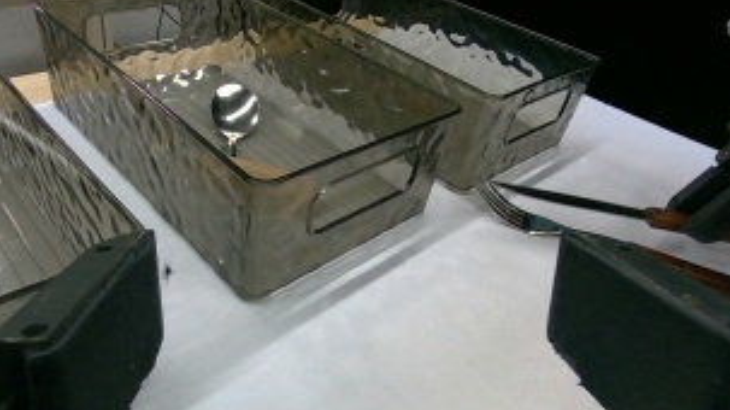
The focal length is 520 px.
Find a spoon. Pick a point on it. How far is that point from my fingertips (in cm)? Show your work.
Where the fingertips would meet: pixel (359, 257), depth ≈ 11.4 cm
Spoon: pixel (234, 102), depth ≈ 38.4 cm
Forward = object depth - fingertip depth = 38.4 - 11.4 = 27.0 cm
Right of the fingertips ≈ -6.9 cm
Down from the fingertips ≈ -9.6 cm
Total distance = sqrt(forward^2 + right^2 + down^2) = sqrt(27.0^2 + (-6.9)^2 + (-9.6)^2) = 29.5 cm
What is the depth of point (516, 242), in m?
0.34
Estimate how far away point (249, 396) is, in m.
0.23
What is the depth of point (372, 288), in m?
0.29
